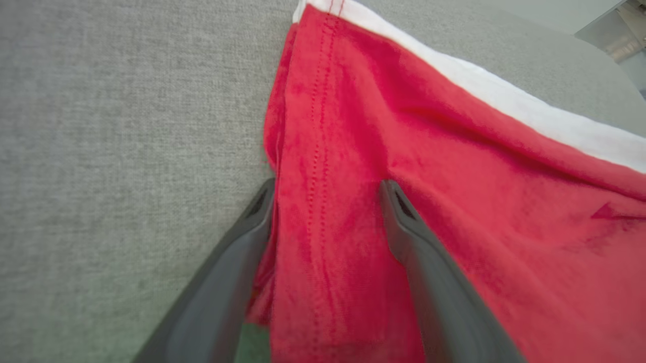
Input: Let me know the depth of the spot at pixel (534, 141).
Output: 13.5 cm.
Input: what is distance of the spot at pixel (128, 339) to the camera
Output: 6.5 cm.
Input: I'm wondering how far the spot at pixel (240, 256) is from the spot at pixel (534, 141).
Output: 16.2 cm.
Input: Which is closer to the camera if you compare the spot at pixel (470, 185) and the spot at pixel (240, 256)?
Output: The spot at pixel (240, 256).
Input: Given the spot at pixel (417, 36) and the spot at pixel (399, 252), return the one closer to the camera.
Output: The spot at pixel (399, 252).
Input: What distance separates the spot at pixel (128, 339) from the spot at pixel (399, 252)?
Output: 8.4 cm.
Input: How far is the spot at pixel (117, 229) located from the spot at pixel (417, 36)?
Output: 19.3 cm.
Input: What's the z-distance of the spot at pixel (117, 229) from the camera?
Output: 7.3 cm.
